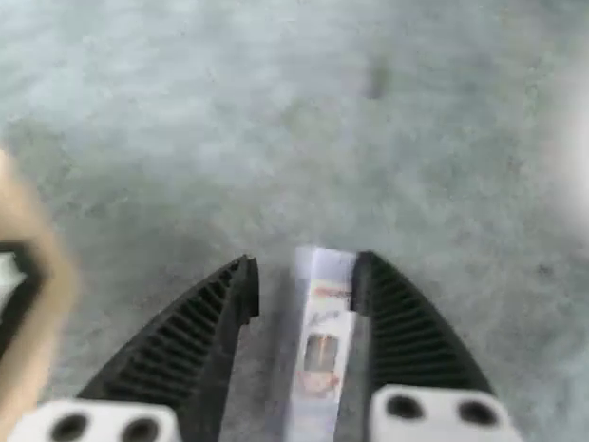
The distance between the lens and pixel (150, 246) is 12.9 centimeters.
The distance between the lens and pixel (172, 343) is 9.5 centimeters.
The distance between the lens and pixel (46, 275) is 13.1 centimeters.
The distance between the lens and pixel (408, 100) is 12.6 centimeters.
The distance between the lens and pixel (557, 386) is 13.1 centimeters.
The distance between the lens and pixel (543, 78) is 12.5 centimeters.
